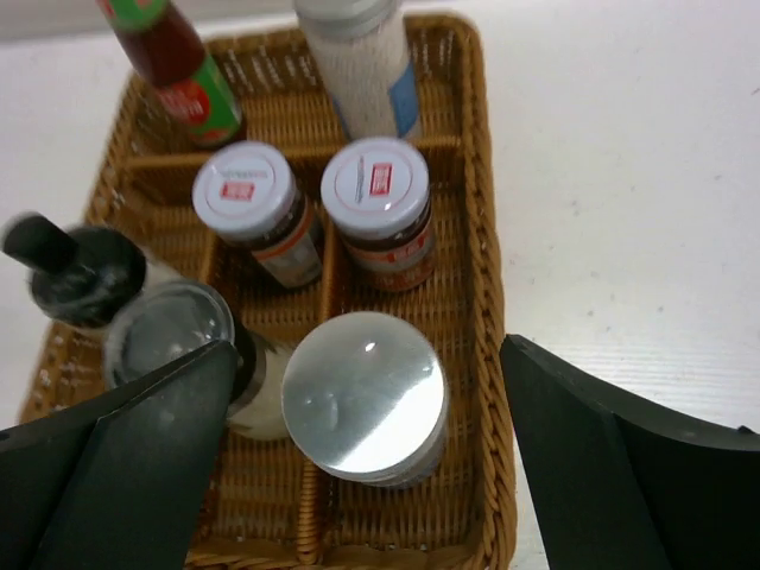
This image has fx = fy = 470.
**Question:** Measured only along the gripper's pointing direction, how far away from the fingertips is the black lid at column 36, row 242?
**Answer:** 8 cm

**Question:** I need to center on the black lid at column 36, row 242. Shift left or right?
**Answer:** left

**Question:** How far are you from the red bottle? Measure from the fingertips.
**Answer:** 28 cm

